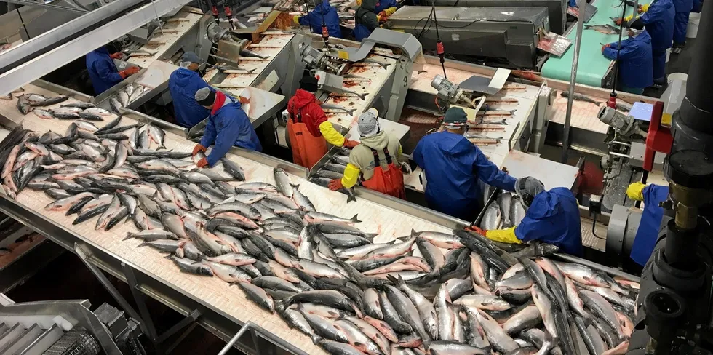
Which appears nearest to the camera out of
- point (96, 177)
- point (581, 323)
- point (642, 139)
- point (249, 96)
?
point (581, 323)

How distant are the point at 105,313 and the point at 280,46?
186 inches

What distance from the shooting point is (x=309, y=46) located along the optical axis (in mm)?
6773

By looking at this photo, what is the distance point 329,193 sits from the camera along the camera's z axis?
4934mm

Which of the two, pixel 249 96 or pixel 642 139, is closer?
pixel 642 139

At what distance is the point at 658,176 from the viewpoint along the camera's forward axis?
434 cm

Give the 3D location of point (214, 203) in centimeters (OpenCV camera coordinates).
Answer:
(-134, 25, 498)

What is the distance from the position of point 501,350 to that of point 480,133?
2.75 meters

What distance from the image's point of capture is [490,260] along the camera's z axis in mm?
3818

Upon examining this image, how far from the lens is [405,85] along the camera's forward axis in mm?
6566

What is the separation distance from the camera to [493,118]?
18.6ft

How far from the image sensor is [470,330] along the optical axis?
3.41 metres

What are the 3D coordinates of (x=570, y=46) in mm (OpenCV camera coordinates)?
(2895, -1780, 7109)

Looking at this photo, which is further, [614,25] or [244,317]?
[614,25]

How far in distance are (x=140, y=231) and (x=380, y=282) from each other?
7.90 feet

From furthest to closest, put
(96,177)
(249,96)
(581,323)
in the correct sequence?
(249,96) → (96,177) → (581,323)

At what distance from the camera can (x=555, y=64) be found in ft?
22.6

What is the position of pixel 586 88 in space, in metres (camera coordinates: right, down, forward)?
(2.67, -1.04, 6.11)

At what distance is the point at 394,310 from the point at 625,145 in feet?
8.14

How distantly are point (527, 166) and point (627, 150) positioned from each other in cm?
85

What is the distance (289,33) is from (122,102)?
253cm

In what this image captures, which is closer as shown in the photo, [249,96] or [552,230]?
[552,230]

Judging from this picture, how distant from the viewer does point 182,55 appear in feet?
26.9
